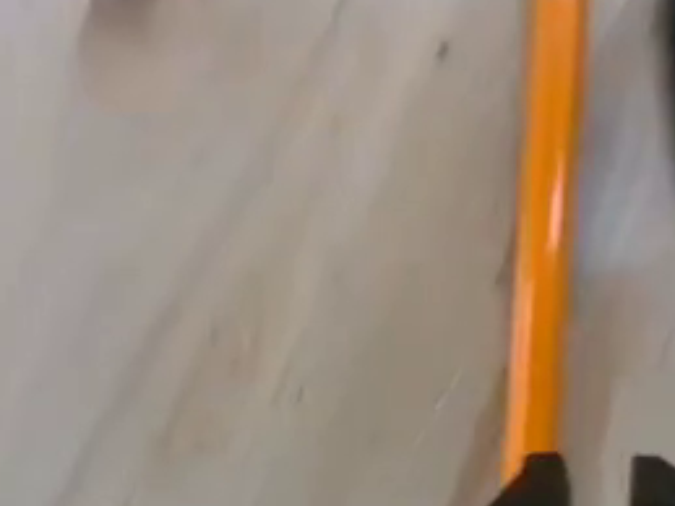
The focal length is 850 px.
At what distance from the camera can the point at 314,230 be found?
12.5cm

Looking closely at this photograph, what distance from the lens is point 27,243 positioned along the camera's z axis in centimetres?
13.0

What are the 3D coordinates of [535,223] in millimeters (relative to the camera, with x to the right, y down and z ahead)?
(28, -4, 117)

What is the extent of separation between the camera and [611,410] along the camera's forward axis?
0.121 m

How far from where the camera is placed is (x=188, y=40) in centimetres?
12.6

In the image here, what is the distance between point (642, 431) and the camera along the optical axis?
12.0 cm

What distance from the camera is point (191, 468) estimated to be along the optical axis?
5.12 inches

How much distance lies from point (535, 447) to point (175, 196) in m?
0.062

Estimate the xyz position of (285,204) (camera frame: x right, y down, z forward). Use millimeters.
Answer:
(-7, -7, 125)

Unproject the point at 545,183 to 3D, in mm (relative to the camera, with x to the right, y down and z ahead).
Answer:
(29, -10, 116)

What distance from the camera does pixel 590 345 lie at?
0.121 metres

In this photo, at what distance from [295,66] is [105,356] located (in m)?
0.049

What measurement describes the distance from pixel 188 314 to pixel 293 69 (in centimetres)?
3.8

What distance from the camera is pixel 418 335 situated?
124mm

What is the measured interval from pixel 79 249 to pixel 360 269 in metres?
0.039

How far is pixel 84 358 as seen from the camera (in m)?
0.131

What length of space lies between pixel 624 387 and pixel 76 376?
0.080 metres

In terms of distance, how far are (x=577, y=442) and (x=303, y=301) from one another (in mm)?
46
